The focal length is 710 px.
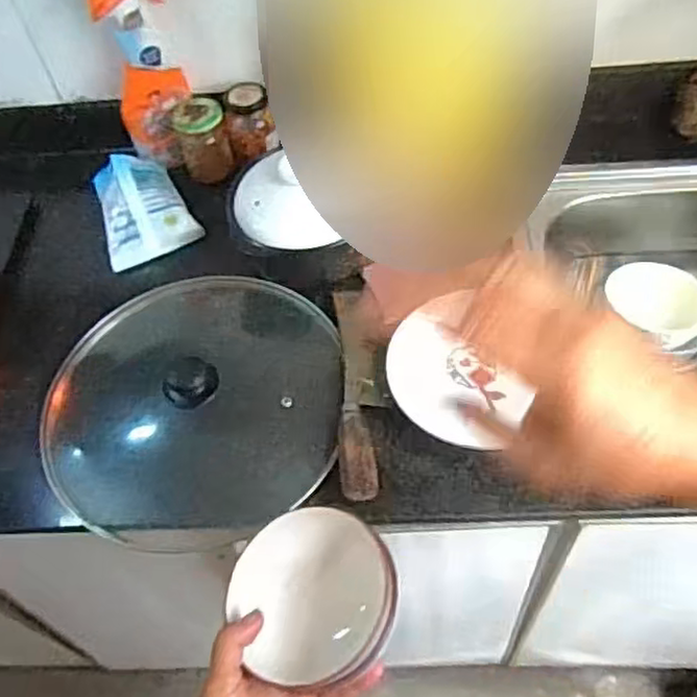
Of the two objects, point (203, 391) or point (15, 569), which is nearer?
point (203, 391)

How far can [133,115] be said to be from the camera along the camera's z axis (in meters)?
0.925

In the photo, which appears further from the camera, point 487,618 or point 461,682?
point 461,682

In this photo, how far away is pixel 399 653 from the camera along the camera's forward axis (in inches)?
45.92

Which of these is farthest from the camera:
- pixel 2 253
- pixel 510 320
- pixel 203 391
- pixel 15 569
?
pixel 15 569

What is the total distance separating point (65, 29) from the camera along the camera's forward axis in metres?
0.880

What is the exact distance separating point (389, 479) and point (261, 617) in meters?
0.279

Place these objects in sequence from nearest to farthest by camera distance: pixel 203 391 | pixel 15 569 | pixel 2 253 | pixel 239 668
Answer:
pixel 239 668 < pixel 203 391 < pixel 2 253 < pixel 15 569

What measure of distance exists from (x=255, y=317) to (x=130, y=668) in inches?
33.83

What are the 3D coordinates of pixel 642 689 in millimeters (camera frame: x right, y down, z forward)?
(525, 609, 1262)

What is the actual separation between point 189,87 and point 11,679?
111.2 centimetres

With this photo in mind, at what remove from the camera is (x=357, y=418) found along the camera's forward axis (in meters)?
0.710

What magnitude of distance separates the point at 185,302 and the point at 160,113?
267 mm

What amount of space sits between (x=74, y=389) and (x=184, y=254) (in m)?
0.231

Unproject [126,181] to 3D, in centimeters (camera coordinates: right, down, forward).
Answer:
(-28.7, -21.7, 91.3)

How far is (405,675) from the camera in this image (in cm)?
124.1

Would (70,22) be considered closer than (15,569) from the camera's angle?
Yes

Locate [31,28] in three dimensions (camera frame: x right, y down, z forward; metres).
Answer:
(-0.399, -0.403, 0.890)

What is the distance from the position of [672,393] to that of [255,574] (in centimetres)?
30.0

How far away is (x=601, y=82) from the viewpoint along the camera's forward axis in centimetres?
94.8

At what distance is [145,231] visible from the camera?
35.47 inches

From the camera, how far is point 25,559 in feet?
3.968

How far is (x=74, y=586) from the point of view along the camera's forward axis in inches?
49.90
